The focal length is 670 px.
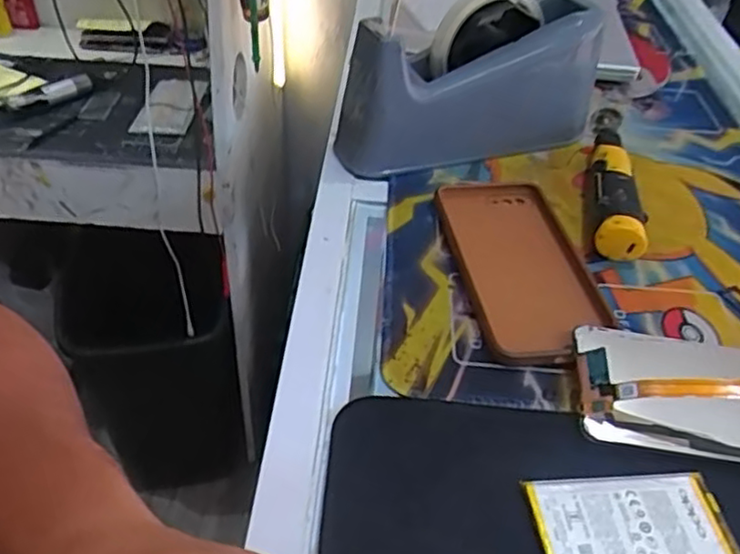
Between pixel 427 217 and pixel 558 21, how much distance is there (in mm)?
170

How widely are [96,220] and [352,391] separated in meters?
0.801

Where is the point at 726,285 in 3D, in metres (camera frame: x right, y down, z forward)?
(0.222, 0.005, 0.427)

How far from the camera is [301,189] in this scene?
154.7cm

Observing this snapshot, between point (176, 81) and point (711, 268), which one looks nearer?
point (711, 268)

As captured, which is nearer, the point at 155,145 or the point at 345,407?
the point at 345,407

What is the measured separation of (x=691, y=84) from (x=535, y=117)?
0.706ft

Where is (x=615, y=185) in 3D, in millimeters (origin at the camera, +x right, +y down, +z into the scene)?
(164, -61, 454)

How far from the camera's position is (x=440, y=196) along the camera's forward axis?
0.467 meters

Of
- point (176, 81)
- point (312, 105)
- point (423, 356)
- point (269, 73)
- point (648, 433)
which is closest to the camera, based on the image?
point (648, 433)

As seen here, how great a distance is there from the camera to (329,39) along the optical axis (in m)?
1.300

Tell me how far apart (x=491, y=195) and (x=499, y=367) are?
0.156m

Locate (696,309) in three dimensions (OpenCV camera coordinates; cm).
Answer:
(19.6, 2.0, 41.1)

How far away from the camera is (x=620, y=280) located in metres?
0.429

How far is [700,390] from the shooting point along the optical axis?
1.069ft

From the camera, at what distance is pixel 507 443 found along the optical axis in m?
0.343

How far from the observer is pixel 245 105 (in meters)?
1.046

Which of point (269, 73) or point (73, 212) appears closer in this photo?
point (73, 212)

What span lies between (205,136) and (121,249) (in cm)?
24.2

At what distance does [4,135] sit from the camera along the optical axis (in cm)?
100.4

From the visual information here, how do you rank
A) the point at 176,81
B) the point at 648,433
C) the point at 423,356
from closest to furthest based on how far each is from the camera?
the point at 648,433 < the point at 423,356 < the point at 176,81

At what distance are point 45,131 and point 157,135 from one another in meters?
0.178

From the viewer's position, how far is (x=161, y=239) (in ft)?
3.459
